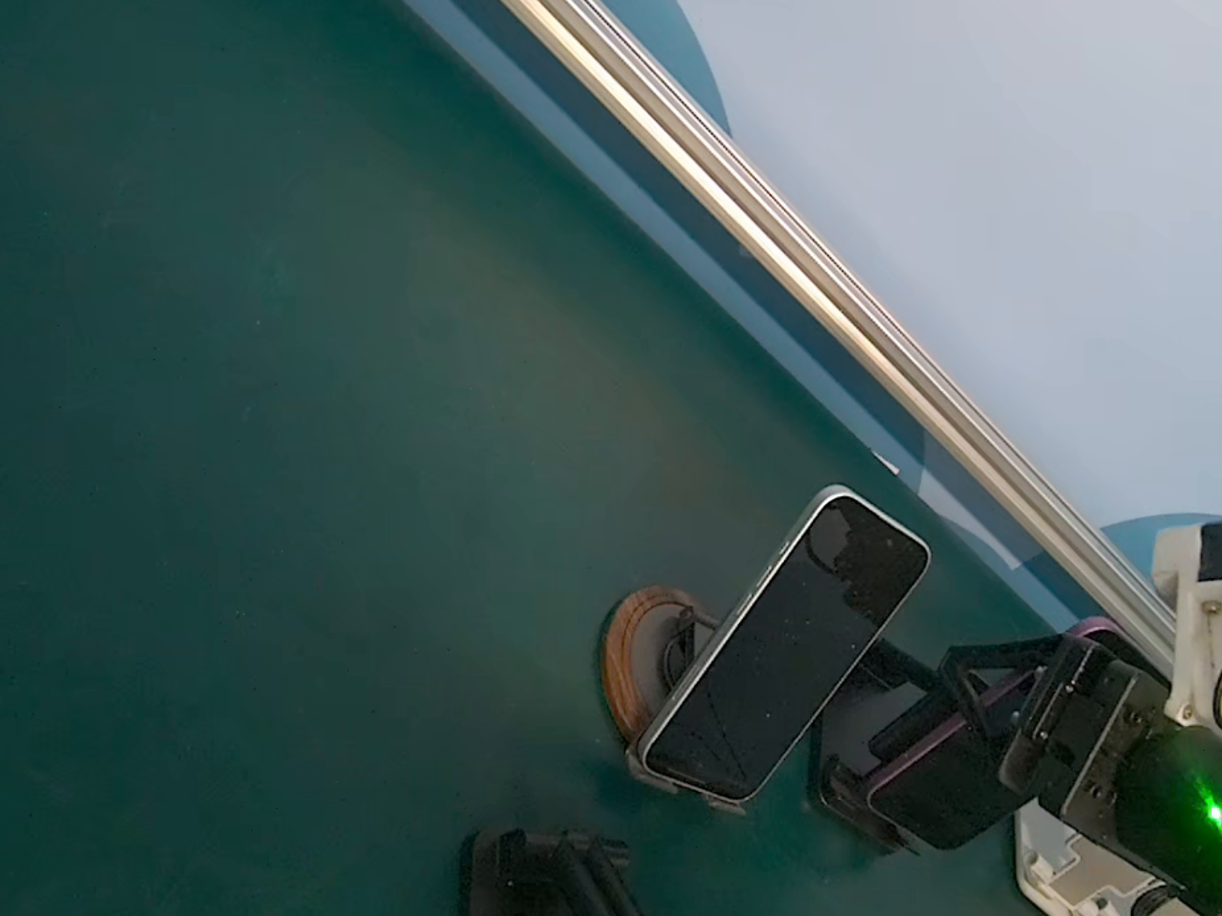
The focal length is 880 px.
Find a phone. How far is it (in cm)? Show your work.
Position in the image: (779, 656)
Edges: (684, 785), (885, 515)
Apparent size = sqrt((885 - 684)**2 + (785 - 515)**2) = 337 px
True size ~ 14.2 cm
Depth = focal length * true size / apparent size = 880 * 14.2 / 337 = 37.1 cm
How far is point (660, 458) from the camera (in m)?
0.493
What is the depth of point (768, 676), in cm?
38.0
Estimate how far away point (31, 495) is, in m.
0.282
